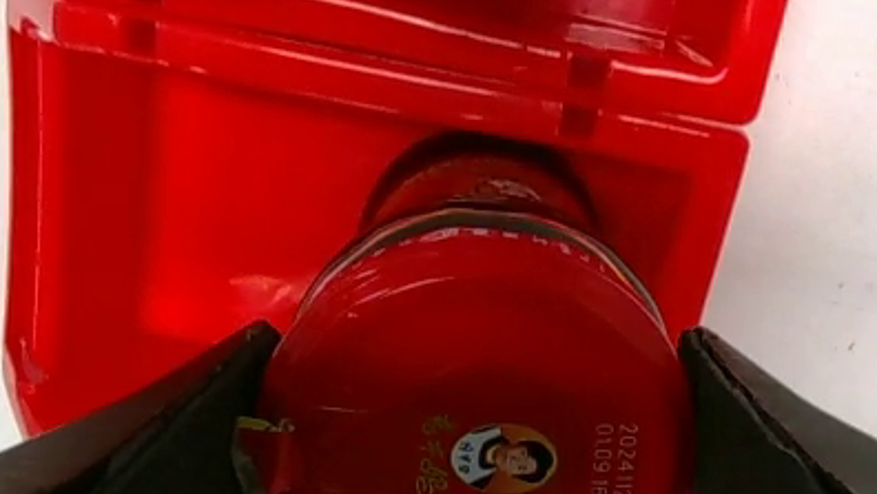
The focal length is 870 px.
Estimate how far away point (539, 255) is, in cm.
12.0
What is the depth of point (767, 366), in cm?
27.1
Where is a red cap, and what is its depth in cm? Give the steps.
Location: (477, 382)
Edges: (291, 424), (689, 424)
Size in the image = 689 - 291 = 398 px
Physical size ≈ 5.6 cm
Depth = focal length × physical size / size in the image = 870 × 5.6 / 398 = 12.2 cm
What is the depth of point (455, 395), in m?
0.120
